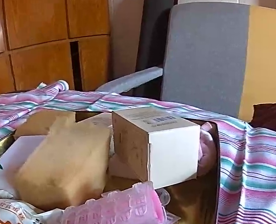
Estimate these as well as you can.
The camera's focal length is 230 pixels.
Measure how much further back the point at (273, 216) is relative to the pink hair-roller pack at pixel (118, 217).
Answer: 7.0 cm.
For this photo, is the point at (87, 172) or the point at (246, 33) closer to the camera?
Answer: The point at (87, 172).
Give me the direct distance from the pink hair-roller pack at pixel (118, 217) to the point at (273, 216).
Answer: 17.5 cm.
